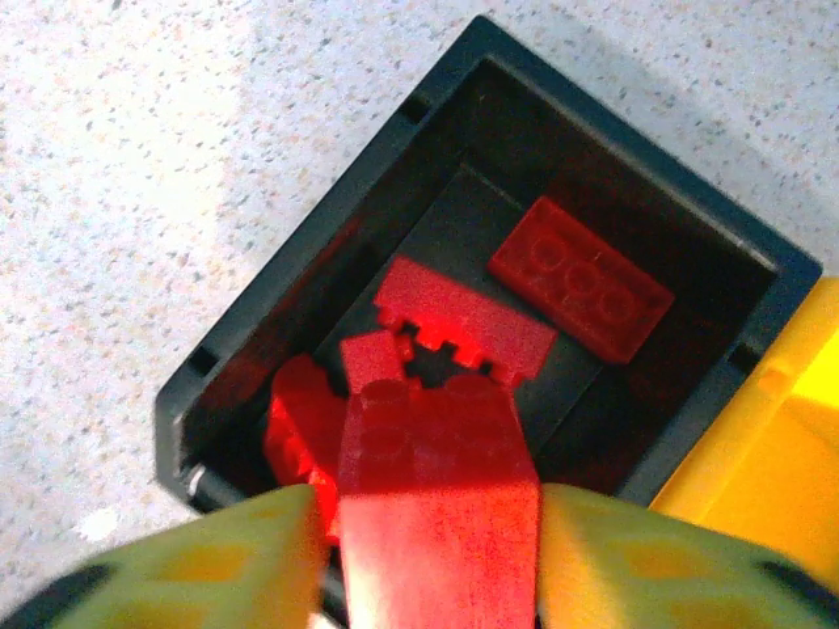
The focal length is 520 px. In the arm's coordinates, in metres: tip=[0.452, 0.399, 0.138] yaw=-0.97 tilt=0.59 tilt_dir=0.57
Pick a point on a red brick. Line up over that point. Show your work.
Red brick: pixel (439, 564)
Spot straight below the gripper: (429, 510)
Error right in the picture: about 0.001 m
Error up in the picture: about -0.006 m
Picture right, in the arm's axes = (cos(yaw), sin(yaw)) = (cos(-0.97), sin(-0.97)) = (0.565, -0.825)
Picture up, in the arm's axes = (-sin(yaw), cos(yaw)) = (0.825, 0.565)
Move = error right * picture right + error up * picture up = 0.001 * (0.565, -0.825) + (-0.006) * (0.825, 0.565) = (-0.004, -0.004) m
New position = tip + move = (0.452, 0.399) + (-0.004, -0.004) = (0.448, 0.395) m
Distance to move = sqrt((-0.004)^2 + (-0.004)^2) = 0.006 m
Already lined up (within 0.02 m)? 0.006 < 0.02, so yes
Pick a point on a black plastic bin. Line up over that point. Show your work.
Black plastic bin: pixel (308, 243)
Spot straight below the gripper: (429, 510)
Error right in the picture: about -0.031 m
Error up in the picture: about 0.060 m
Picture right, in the arm's axes = (cos(yaw), sin(yaw)) = (cos(-0.97), sin(-0.97)) = (0.565, -0.825)
Picture up, in the arm's axes = (-sin(yaw), cos(yaw)) = (0.825, 0.565)
Move = error right * picture right + error up * picture up = -0.031 * (0.565, -0.825) + 0.060 * (0.825, 0.565) = (0.032, 0.059) m
New position = tip + move = (0.452, 0.399) + (0.032, 0.059) = (0.484, 0.458) m
Distance to move = sqrt(0.032^2 + 0.059^2) = 0.067 m
Already lined up (within 0.02 m)? 0.067 >= 0.02, so no
